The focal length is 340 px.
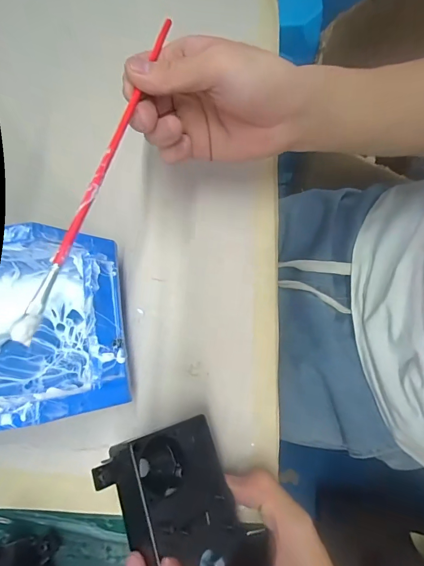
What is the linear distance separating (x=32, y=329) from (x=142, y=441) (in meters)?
0.097

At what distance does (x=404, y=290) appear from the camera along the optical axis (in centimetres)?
36.2

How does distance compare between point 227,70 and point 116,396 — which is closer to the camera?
point 227,70

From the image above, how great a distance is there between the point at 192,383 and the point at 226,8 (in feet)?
1.391

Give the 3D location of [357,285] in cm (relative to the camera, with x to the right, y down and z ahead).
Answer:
(17.4, 0.4, 41.1)

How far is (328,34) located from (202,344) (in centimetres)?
77.1

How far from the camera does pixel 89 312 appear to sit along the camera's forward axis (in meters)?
0.243

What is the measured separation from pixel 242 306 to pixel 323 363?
0.179 metres

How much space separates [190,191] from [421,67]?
0.228 m

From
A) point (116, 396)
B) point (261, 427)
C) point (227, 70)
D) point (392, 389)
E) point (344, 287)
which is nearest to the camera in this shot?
point (227, 70)

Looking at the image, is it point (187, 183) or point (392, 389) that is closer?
point (187, 183)

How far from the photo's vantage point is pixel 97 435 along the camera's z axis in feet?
0.869

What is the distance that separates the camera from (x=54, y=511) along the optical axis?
10.03 inches

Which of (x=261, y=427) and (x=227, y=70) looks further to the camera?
(x=261, y=427)

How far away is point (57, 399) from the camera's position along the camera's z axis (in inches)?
8.12

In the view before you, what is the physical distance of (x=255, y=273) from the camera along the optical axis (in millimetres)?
296

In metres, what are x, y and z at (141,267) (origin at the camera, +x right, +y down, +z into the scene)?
(-0.061, -0.013, 0.299)

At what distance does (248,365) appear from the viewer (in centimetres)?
27.8

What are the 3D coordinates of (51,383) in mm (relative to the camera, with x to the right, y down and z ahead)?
(-127, 80, 272)

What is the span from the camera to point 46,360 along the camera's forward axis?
0.908 feet

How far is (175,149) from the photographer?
23.4 cm

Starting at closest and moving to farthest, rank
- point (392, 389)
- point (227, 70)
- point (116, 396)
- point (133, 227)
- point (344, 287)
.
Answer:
point (227, 70)
point (116, 396)
point (133, 227)
point (392, 389)
point (344, 287)

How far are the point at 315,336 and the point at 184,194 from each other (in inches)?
9.43
